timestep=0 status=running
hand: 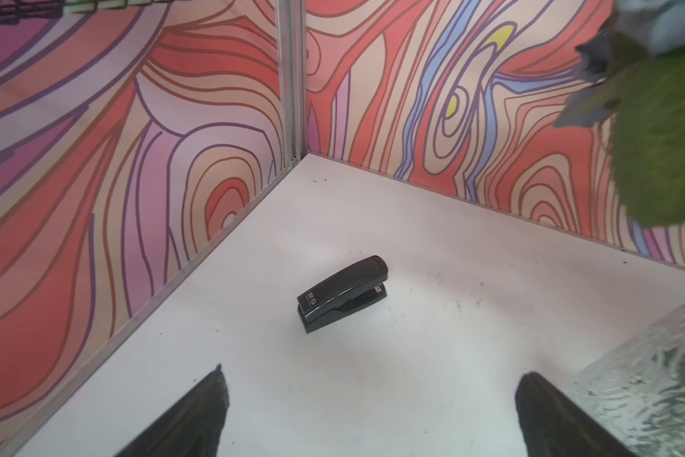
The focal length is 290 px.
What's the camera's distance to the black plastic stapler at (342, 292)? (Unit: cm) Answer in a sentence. The depth is 30.2 cm.
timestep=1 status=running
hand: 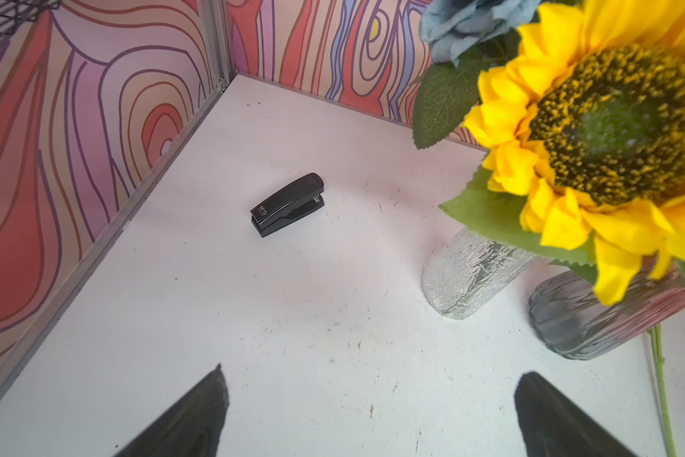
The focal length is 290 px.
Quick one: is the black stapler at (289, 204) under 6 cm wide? yes
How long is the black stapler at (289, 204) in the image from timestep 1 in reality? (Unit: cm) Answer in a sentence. I'd guess 10.2 cm.
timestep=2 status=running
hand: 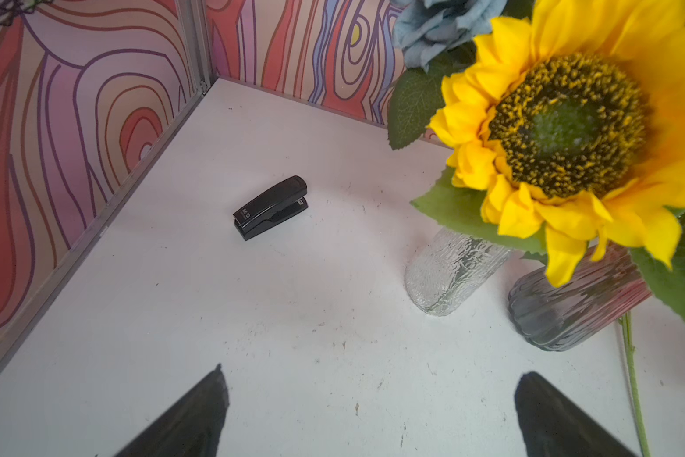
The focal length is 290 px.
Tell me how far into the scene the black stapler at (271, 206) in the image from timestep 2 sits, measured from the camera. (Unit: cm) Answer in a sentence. I'd say 38.4 cm.
